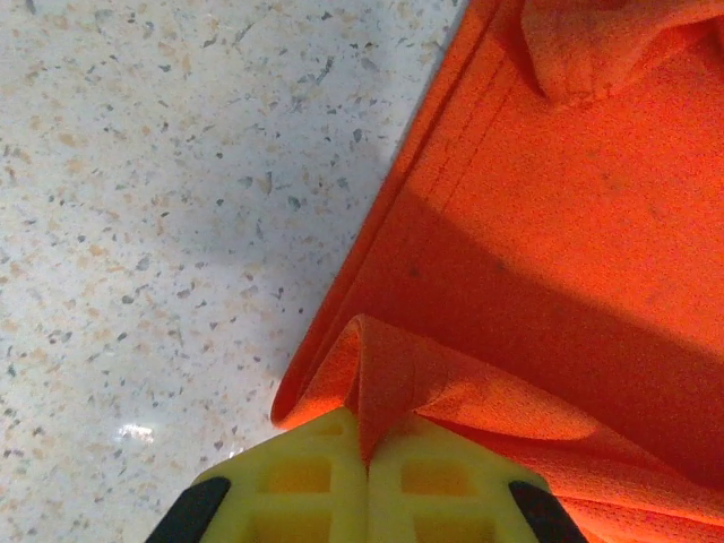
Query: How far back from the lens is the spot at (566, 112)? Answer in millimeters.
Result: 126 mm
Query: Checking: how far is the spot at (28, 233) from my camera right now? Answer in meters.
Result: 0.121 m
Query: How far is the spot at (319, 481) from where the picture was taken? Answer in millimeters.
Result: 73 mm
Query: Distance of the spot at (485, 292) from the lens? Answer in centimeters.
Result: 13.4 cm
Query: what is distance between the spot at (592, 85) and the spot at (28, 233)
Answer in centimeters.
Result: 16.1 cm
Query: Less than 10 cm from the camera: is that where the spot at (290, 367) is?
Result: nope
